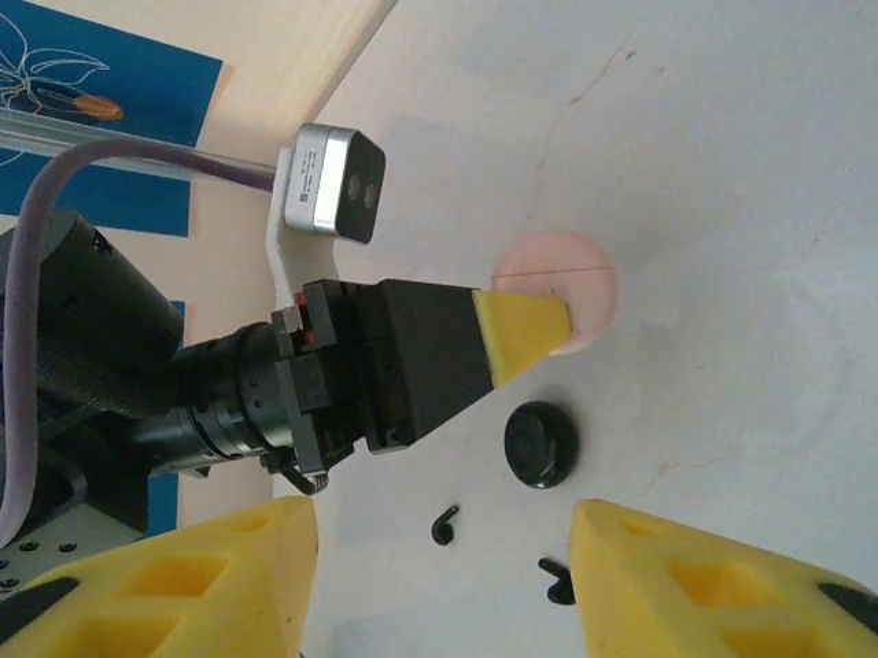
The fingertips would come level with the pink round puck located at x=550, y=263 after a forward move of 0.125 m.
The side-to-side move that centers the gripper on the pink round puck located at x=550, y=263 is 0.041 m right.
